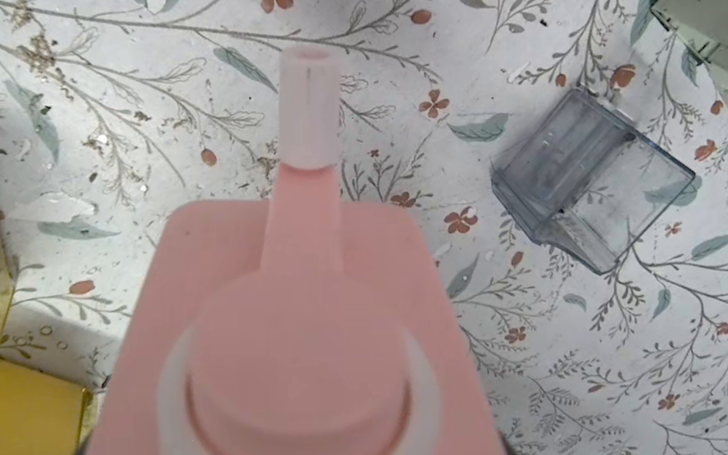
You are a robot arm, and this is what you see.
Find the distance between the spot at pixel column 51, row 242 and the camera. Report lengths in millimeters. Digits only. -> 224
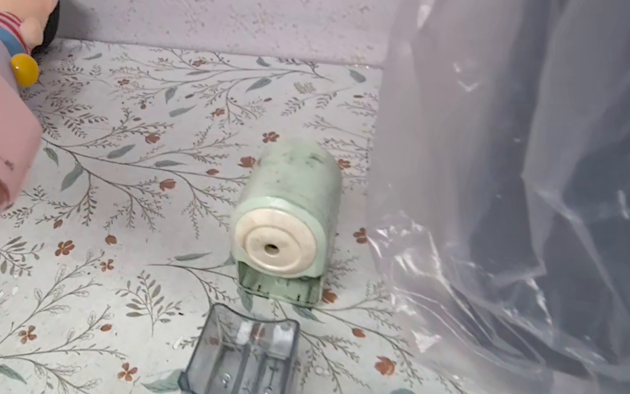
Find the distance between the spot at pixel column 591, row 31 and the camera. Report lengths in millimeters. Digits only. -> 173
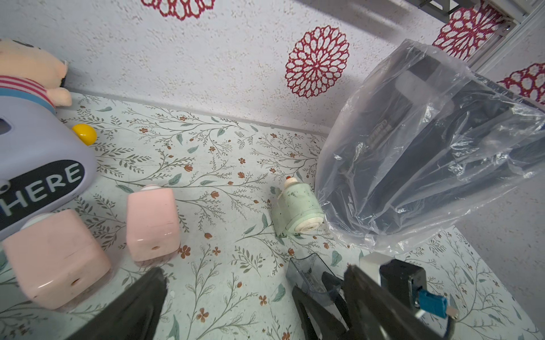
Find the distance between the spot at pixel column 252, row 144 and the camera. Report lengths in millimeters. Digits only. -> 463
